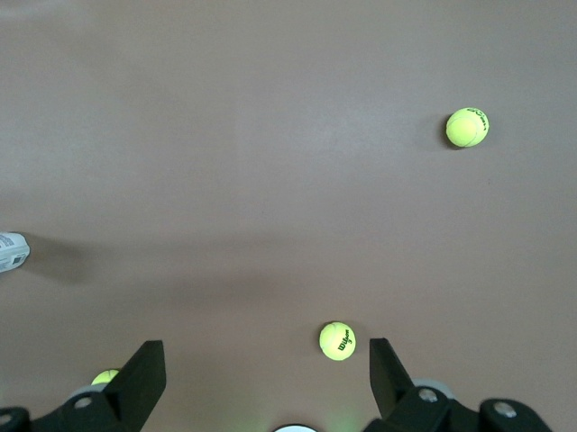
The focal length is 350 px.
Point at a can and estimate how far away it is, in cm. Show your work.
Location: (12, 251)
Opposite edges: (15, 233), (15, 268)
Size in pixels = 268 - 233 = 35 px
Actual size ≈ 6.7 cm
Distance from the camera = focal length * actual size / size in pixels = 350 * 6.7 / 35 = 67.0 cm
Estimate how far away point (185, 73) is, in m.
0.641
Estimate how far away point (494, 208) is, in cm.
65.6
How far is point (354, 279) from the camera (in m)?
0.680
